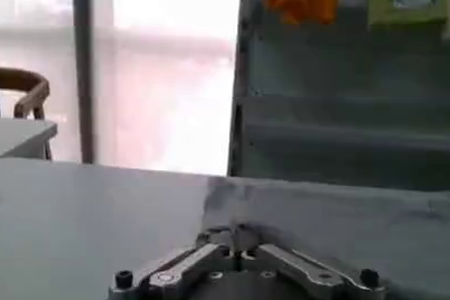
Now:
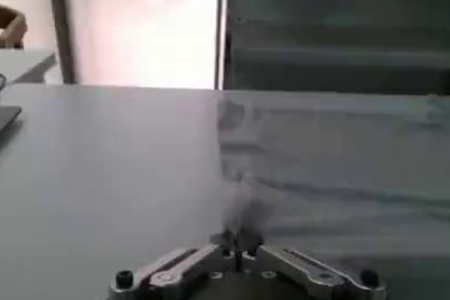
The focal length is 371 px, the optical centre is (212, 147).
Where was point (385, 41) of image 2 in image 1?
[406, 121]
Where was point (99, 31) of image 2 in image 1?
[119, 99]
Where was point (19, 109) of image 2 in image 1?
out of view
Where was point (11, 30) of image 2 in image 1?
[32, 96]
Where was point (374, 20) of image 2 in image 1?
[395, 98]
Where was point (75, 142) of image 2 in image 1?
[35, 235]
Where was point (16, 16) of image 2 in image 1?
[40, 82]
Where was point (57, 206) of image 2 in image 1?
out of view
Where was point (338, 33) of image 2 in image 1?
[357, 110]
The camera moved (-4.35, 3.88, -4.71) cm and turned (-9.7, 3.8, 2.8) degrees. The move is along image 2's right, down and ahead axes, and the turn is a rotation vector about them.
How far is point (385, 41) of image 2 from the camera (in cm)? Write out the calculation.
Same point in image 1: (406, 121)
Lens distortion: small
With the camera's turn undone = (406, 121) rotated by (9.7, -3.8, -2.8) degrees = (378, 49)
Disparity in y = 49 - 41 = 8 px, too small to triangulate
Depth by eye ≈ 119.6 cm
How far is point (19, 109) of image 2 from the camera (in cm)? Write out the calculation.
Same point in image 1: out of view, so can't triangulate
Depth by eye ≈ 44.7 cm
